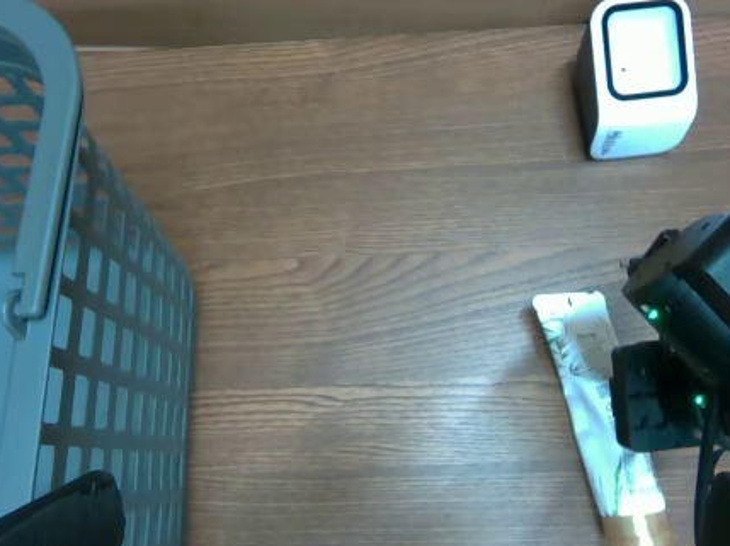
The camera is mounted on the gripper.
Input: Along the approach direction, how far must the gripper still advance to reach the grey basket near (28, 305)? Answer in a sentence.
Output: Counting only the direction the gripper points, the grey basket near (28, 305) is ahead of the jaw tips by 13.2 cm.
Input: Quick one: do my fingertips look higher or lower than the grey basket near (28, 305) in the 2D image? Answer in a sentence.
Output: In the 2D image, the fingertips appear lower than the grey basket near (28, 305).
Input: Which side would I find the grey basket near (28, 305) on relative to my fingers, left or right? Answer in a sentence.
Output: The side of the gripper that the grey basket near (28, 305) is on is the left.
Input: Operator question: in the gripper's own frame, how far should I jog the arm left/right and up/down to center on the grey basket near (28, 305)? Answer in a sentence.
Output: The sideways and vertical offset from the gripper's axis to the grey basket near (28, 305) is 15.4 cm left and 2.6 cm down.
